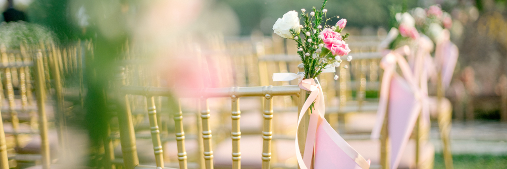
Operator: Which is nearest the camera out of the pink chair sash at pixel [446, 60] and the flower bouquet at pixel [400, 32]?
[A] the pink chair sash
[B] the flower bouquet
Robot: [B]
